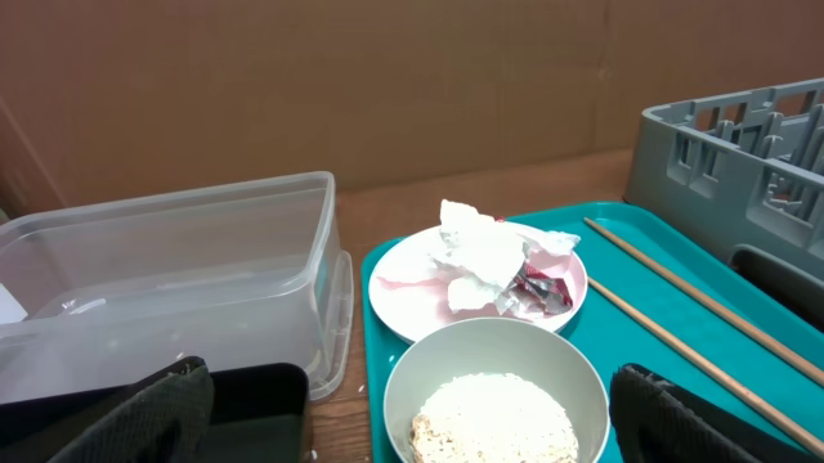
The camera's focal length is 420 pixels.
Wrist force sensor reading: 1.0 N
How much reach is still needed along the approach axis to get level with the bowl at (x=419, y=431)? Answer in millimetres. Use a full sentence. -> The remaining forward travel before the fingers are even with the bowl at (x=419, y=431) is 99 millimeters.
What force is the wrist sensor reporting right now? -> 1.0 N
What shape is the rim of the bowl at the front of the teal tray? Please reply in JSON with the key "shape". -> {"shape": "round"}
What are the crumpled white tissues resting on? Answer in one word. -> Plate
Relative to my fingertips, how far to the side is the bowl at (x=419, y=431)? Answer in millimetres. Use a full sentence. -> The left-right offset of the bowl at (x=419, y=431) with respect to the end effector is 4 millimeters to the right.
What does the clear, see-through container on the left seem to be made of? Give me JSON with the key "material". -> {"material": "plastic"}
